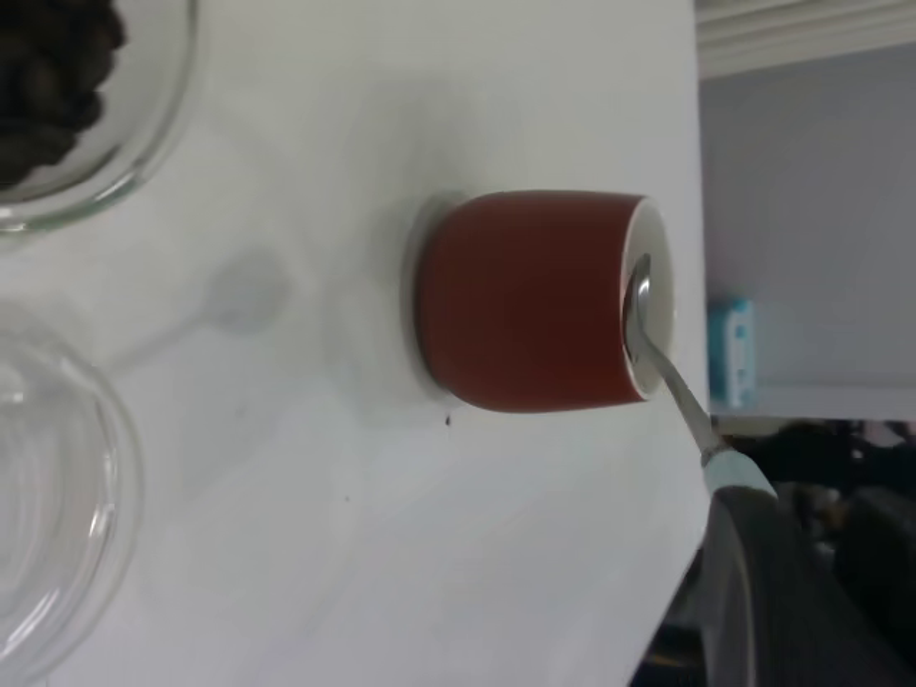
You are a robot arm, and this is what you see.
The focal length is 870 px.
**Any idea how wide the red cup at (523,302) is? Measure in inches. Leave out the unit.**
4.4

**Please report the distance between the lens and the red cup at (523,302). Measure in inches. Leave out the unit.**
12.8

